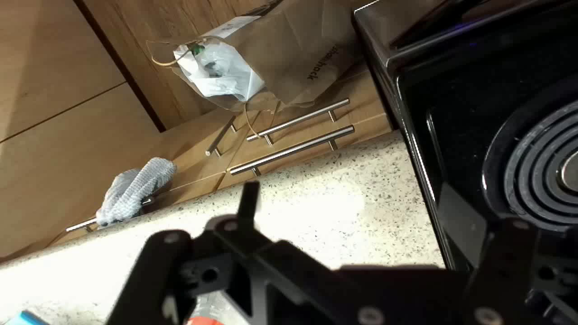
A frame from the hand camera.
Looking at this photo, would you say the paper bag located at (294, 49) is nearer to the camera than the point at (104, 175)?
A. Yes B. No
A
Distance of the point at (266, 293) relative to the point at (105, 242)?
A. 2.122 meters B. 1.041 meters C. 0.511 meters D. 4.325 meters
C
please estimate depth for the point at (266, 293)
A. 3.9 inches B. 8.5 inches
A
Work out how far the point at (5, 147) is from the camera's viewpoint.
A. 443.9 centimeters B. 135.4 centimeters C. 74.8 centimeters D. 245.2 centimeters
C
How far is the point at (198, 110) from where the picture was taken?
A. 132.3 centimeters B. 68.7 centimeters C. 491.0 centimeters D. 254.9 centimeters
A
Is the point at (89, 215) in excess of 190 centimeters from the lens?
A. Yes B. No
B
